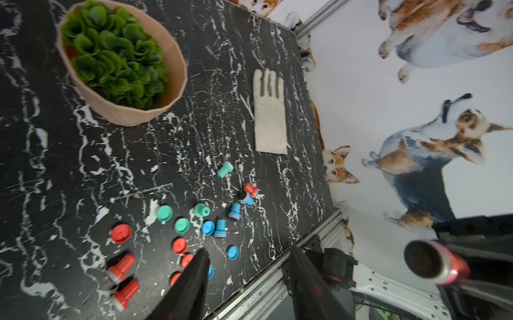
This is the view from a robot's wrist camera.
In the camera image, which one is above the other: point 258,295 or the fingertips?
In the camera image, the fingertips are above point 258,295.

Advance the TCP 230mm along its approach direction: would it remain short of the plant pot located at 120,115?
No.

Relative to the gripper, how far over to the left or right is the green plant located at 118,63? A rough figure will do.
To line the gripper up with the green plant located at 118,63, it needs to move 15cm to the left.

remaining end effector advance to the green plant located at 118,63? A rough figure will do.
The remaining forward travel before the fingers are even with the green plant located at 118,63 is 17cm.

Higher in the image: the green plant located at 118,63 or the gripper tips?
The green plant located at 118,63 is higher in the image.

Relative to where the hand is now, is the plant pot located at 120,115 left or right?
To center on the plant pot located at 120,115, the arm must translate left.

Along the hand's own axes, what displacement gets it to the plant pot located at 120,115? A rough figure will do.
In the gripper frame, the offset from the fingertips to the plant pot located at 120,115 is 17cm to the left, 3cm up and 17cm forward.

